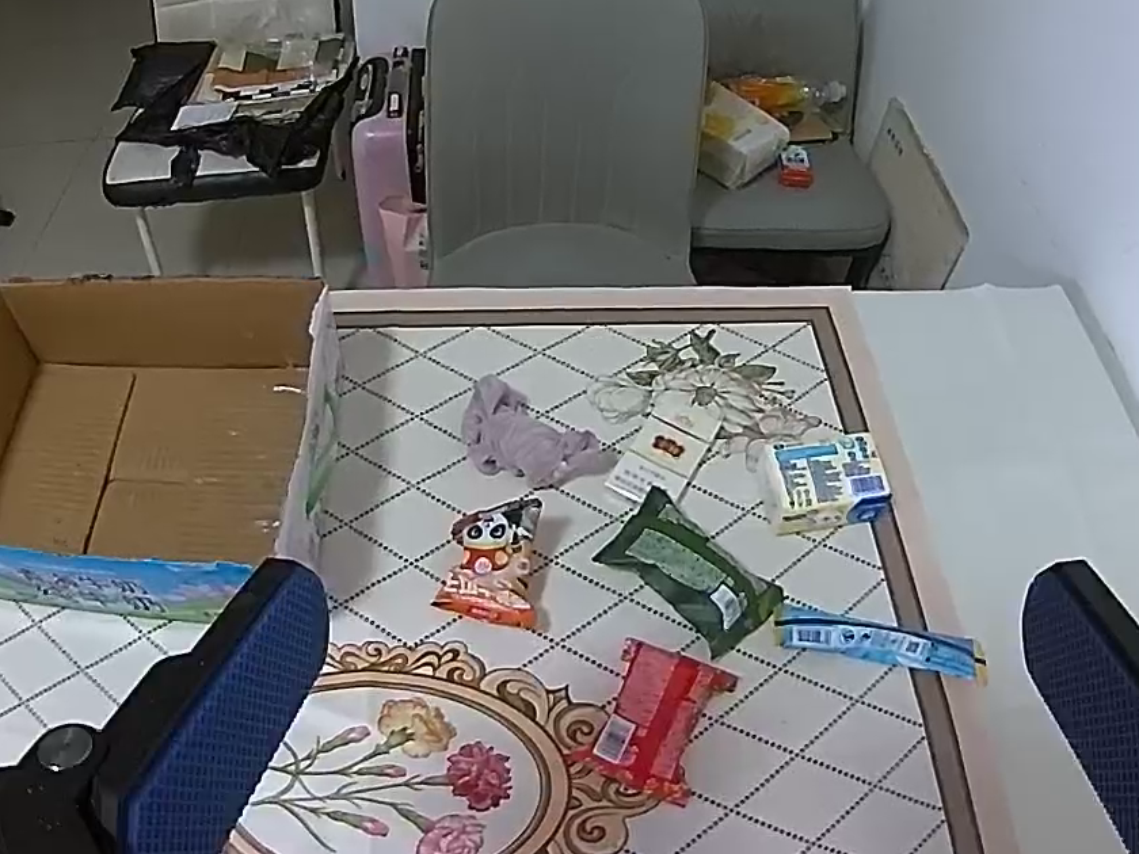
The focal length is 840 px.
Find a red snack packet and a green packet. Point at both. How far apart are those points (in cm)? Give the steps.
Red snack packet: pixel (647, 731), depth ≈ 50.5 cm
Green packet: pixel (722, 602), depth ≈ 56.9 cm
Gap in the image plane ≈ 8.8 cm
Depth gap = 56.9 - 50.5 = 6.4 cm
Straight-line distance = sqrt(gap in the image plane^2 + depth gap^2) = sqrt(8.8^2 + 6.4^2) = 10.9 cm
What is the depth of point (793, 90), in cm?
149.2
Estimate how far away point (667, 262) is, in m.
1.251
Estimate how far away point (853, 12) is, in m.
1.463
